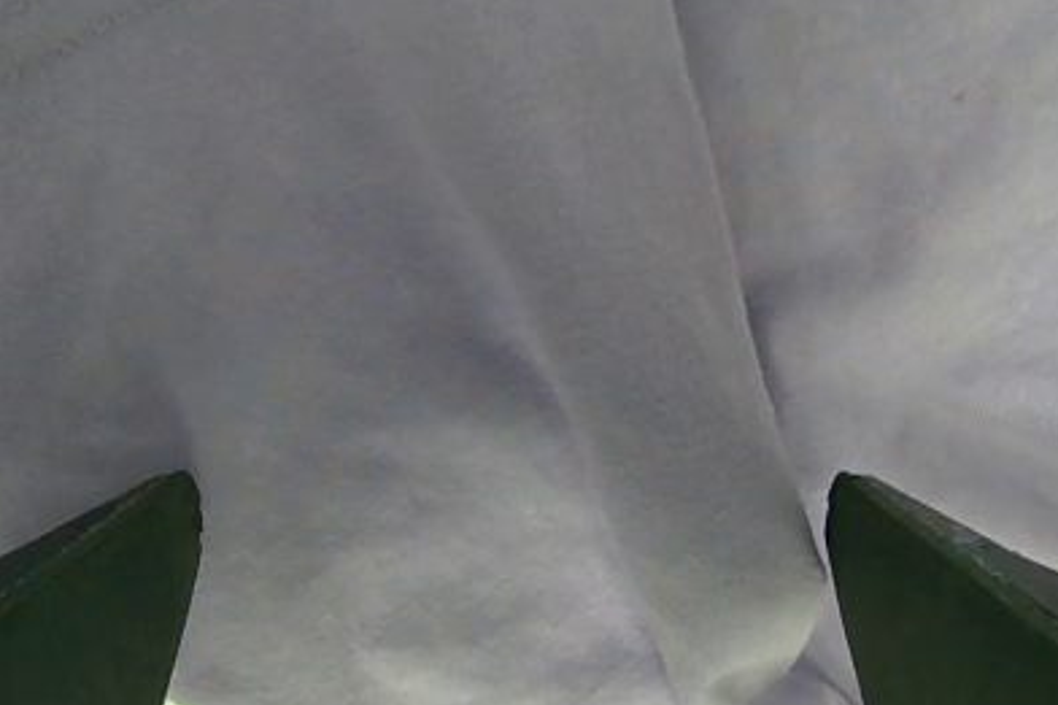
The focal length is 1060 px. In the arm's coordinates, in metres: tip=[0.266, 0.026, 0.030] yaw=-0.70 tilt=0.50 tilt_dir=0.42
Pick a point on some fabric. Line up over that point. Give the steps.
Fabric: at (519, 144)
Going straight down, the gripper lands at: (472, 441)
Error right in the picture ≈ 0.007 m
Error up in the picture ≈ 0.044 m
Picture right, in the arm's axes = (cos(yaw), sin(yaw)) = (cos(-0.70), sin(-0.70)) = (0.765, -0.644)
Picture up, in the arm's axes = (-sin(yaw), cos(yaw)) = (0.644, 0.765)
Move = error right × picture right + error up × picture up = 0.007 × (0.765, -0.644) + 0.044 × (0.644, 0.765) = (0.034, 0.029) m
New position = tip + move = (0.266, 0.026) + (0.034, 0.029) = (0.300, 0.055) m
Distance to move = √(0.034² + 0.029²) = 0.045 m
Lined up to begin with (within 0.02 m)? 0.045 ≥ 0.02, so no
